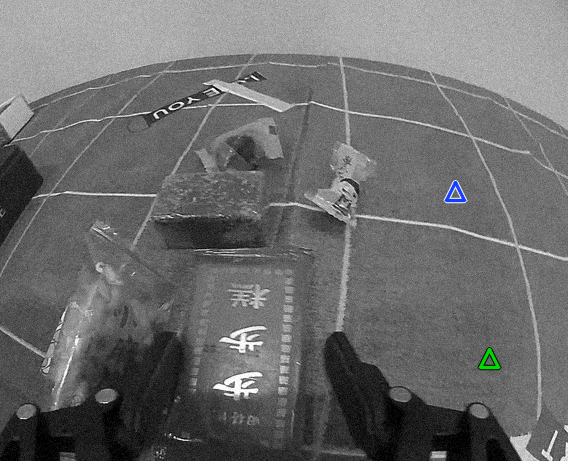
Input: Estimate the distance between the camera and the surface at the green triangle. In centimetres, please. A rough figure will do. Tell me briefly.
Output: Depth: 11 cm.
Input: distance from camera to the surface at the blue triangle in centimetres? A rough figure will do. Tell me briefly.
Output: Somewhere near 18 cm.
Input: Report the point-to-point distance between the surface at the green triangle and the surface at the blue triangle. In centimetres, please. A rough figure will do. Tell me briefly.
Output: Straight line: 12 cm.
